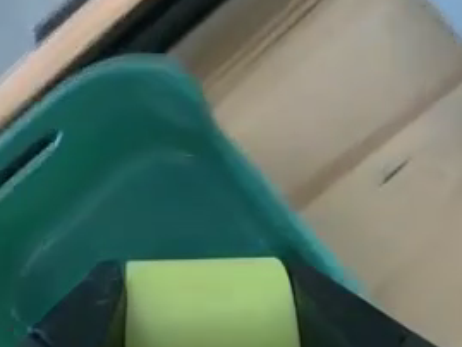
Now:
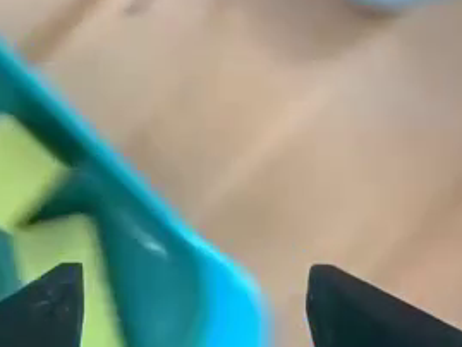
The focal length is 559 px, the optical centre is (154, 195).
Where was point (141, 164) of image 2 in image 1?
hidden
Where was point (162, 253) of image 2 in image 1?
out of view
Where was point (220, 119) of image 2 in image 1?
out of view
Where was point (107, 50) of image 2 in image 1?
[358, 210]
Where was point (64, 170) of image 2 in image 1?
hidden
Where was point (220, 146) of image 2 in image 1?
[461, 310]
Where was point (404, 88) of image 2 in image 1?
out of view
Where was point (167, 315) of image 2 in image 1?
out of view
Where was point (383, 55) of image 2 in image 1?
out of view
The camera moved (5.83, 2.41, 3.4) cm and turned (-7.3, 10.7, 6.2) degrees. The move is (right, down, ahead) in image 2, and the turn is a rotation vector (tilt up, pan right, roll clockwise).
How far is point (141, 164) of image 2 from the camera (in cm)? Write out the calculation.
Same point in image 1: hidden, so can't triangulate
Estimated depth ≈ 21.7 cm
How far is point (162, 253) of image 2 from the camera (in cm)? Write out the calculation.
Same point in image 1: out of view, so can't triangulate
Estimated depth ≈ 21.9 cm
